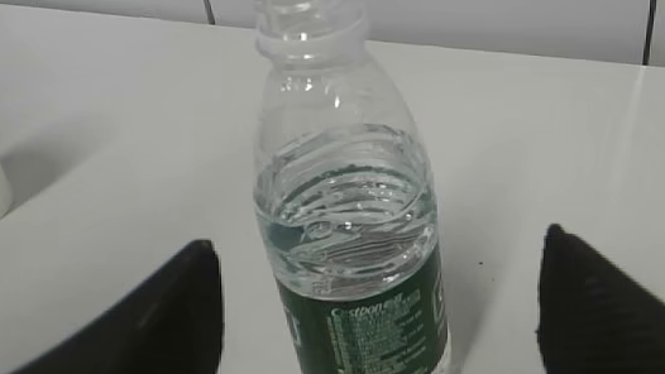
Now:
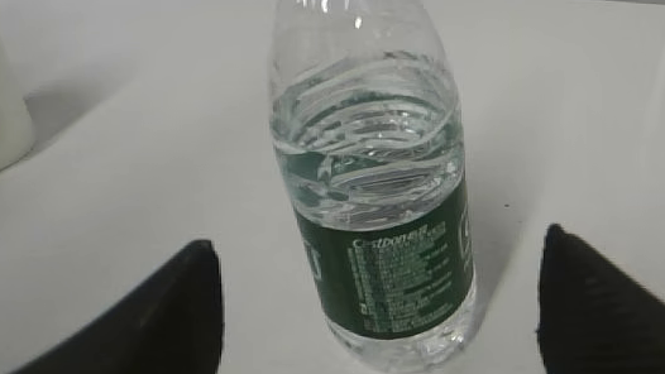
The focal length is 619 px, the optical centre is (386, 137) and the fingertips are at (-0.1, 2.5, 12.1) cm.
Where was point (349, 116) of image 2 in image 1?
[330, 188]
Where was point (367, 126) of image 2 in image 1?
[347, 196]
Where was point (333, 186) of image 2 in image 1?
[312, 257]
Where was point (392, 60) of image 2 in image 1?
[369, 134]
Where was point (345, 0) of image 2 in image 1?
[326, 87]
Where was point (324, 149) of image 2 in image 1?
[304, 221]
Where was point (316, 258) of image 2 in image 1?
[296, 325]
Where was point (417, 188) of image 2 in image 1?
[394, 258]
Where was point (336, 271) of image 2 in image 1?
[315, 337]
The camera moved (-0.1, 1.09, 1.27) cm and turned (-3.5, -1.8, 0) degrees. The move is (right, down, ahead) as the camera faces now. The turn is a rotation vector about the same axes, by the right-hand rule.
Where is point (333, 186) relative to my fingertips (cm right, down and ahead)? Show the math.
Match in image 1: (312, 257)
Lens distortion: small
Corrected for the turn = (312, 257) rotated by (3.5, 1.8, 0) degrees = (332, 218)
Parallax in y = 218 − 186 = 32 px
Pixels from centre = 218 − 137 = 81 px
Depth = (focal length × move down − pixels from centre × move ahead) / parallax = (619 × 1.09 − 81 × 1.27) / 32 = (674.71 − 102.87) / 32 = 571.84 / 32 = 17.9 cm
Right of the camera = (x − centre x) × depth / focal length = (333 − 386) × 17.9 / 619 = -1.5 cm
Down from the camera = (y − centre y) × depth / focal length = (186 − 137) × 17.9 / 619 = 1.4 cm
From the fingertips = (right, down, depth) − fingertips = (-1.5, 1.4, 17.9) − (-0.1, 2.5, 12.1) = (-1.4, -1.1, 5.8) cm
Between the fingers? no
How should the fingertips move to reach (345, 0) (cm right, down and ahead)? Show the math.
Match in image 1: (326, 87)
Lens distortion: small
Corrected for the turn = (326, 87) rotated by (3.5, 1.8, 0) degrees = (345, 49)
Parallax in y = 49 − 0 = 49 px
Pixels from centre = 49 − 137 = -88 px
Depth = (focal length × move down − pixels from centre × move ahead) / parallax = (619 × 1.09 − (-88) × 1.27) / 49 = (674.71 − (-111.76)) / 49 = 786.47 / 49 = 16.1 cm
Right of the camera = (x − centre x) × depth / focal length = (345 − 386) × 16.1 / 619 = -1.1 cm
Down from the camera = (y − centre y) × depth / focal length = (0 − 137) × 16.1 / 619 = -3.6 cm
From the fingertips = (right, down, depth) − fingertips = (-1.1, -3.6, 16.1) − (-0.1, 2.5, 12.1) = (-1.0, -6.1, 4.0) cm
Between the fingers? no
